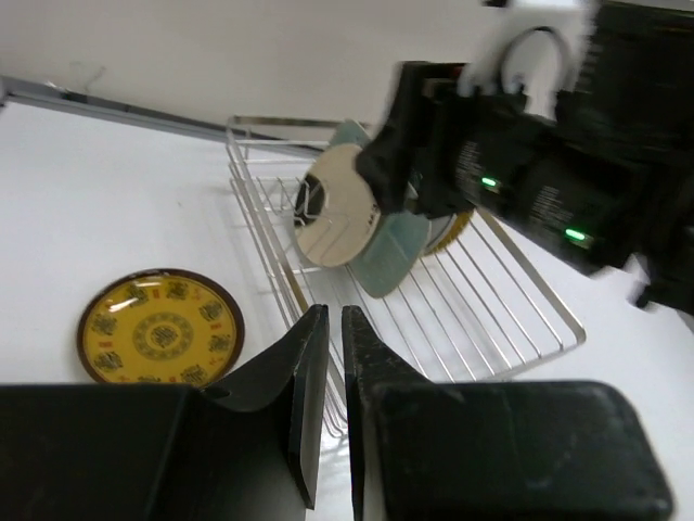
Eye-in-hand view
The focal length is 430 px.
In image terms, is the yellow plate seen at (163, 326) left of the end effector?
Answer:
Yes.
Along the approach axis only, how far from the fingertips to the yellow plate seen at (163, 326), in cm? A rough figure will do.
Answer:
Roughly 14 centimetres.
